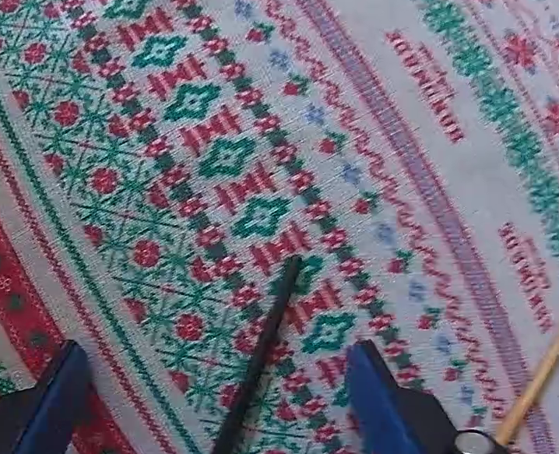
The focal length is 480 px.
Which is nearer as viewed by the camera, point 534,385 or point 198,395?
point 198,395

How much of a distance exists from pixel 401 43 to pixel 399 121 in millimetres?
28

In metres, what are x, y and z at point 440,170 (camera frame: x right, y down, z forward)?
(0.049, -0.017, 0.141)

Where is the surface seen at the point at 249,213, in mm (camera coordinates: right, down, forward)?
(-8, -3, 126)

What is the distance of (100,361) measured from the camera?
0.115 m

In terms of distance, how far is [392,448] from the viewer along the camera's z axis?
8.6cm

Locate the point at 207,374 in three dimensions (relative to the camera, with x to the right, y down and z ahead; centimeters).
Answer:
(-1.8, 3.9, 12.0)

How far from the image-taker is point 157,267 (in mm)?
121

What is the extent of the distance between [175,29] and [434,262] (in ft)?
0.332

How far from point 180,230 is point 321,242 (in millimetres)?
38

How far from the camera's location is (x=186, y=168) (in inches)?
4.89

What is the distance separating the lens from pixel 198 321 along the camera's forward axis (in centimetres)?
12.1

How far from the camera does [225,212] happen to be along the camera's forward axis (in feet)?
0.411

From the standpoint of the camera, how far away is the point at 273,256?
126 millimetres

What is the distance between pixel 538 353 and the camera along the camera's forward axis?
14.4 cm

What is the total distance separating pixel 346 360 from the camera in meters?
0.127

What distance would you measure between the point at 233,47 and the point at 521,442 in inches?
6.25

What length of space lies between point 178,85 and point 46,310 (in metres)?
0.070

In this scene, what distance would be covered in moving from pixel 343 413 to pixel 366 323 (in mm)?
26

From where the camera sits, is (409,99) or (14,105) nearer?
(14,105)

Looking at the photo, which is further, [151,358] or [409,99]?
[409,99]
